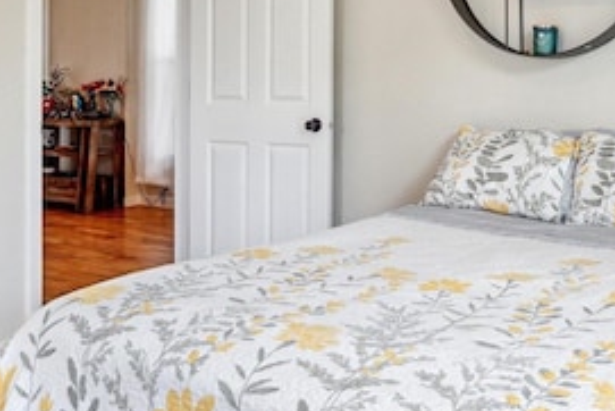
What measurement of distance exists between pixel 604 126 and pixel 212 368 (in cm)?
198

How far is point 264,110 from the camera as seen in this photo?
142 inches

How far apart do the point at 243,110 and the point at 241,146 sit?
17cm

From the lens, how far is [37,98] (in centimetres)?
332

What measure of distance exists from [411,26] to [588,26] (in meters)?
0.82

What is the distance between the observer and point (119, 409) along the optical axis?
4.98 ft

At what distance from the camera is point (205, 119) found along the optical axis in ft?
12.6

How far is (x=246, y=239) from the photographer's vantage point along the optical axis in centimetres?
372

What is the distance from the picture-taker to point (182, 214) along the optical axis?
4001 mm

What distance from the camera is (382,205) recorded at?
11.5 feet

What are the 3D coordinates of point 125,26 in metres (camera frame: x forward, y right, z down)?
(6.86, -1.54, -1.58)

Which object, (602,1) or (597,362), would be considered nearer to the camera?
(597,362)

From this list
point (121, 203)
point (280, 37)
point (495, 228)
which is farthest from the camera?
point (121, 203)

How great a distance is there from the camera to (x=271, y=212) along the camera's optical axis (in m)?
3.63

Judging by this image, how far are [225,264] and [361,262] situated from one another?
34 cm

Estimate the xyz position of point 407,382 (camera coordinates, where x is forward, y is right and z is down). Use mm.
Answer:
(1240, 165, 280)

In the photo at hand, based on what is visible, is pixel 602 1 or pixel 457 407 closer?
pixel 457 407

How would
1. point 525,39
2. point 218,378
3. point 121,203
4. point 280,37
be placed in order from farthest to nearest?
point 121,203 → point 280,37 → point 525,39 → point 218,378

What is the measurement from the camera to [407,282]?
5.91ft

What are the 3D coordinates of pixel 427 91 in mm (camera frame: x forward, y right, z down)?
(3287, 533, -500)

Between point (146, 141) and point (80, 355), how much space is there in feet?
18.0

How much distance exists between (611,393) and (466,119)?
2136 millimetres

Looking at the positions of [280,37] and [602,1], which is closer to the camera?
[602,1]
